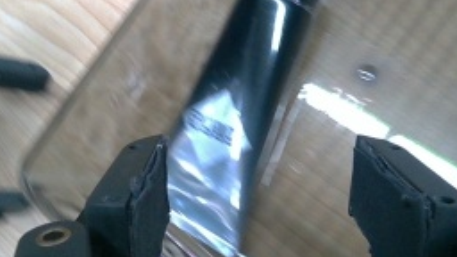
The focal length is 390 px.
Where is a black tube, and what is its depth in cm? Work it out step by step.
Pixel: (254, 99)
Edges: (197, 84), (275, 107)
Apparent span = sqrt((275 - 197)**2 + (107 - 84)**2) = 81 px
True span ~ 4.0 cm
Distance from the camera = focal length * true span / apparent span = 390 * 4.0 / 81 = 19.3 cm
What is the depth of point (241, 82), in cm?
18.4
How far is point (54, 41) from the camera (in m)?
0.257
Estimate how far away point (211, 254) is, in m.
0.201
